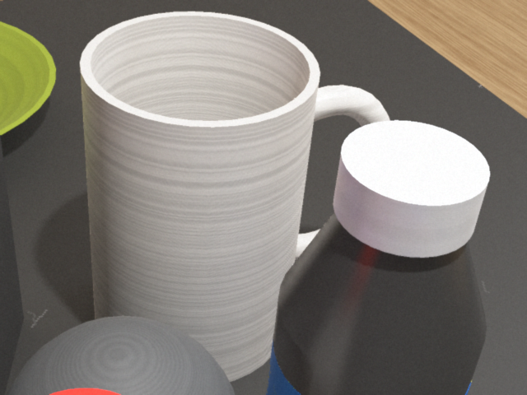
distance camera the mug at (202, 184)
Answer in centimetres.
23.9
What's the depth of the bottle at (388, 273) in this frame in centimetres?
17.0
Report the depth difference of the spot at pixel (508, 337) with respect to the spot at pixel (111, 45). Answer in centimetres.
5.4
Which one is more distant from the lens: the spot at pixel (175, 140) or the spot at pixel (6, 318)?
spot at pixel (6, 318)
